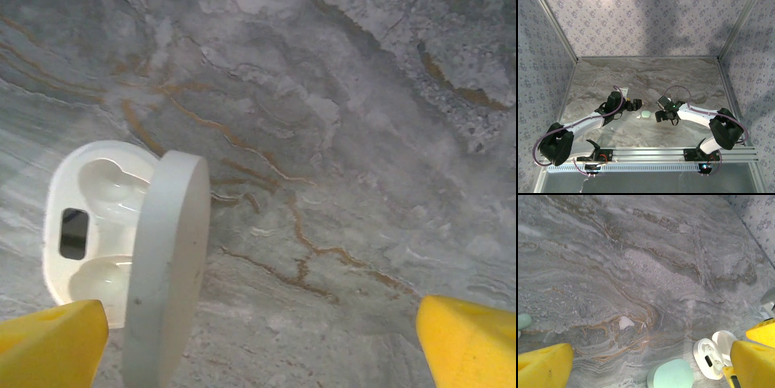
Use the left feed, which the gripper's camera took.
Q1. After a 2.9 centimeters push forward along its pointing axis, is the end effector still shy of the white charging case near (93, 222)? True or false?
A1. false

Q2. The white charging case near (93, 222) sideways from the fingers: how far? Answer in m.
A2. Just about 0.053 meters to the left.

